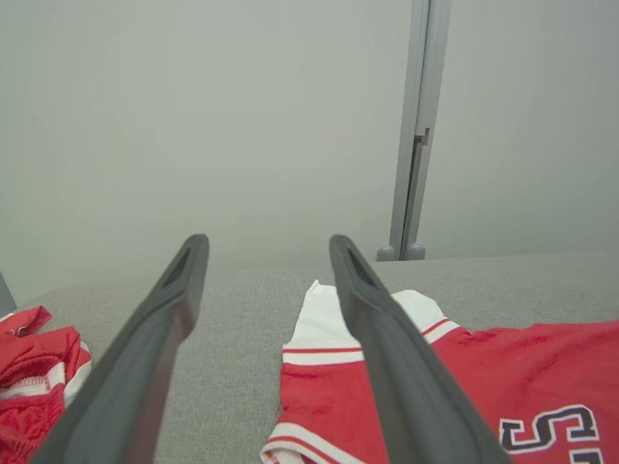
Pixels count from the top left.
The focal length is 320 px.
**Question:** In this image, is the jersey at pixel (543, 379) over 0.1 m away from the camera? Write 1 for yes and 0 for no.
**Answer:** 1

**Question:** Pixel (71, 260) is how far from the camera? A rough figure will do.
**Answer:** About 0.73 m

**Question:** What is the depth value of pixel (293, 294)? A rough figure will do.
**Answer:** About 0.39 m

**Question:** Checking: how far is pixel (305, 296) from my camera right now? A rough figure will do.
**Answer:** About 0.39 m

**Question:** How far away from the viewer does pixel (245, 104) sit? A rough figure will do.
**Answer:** About 0.61 m

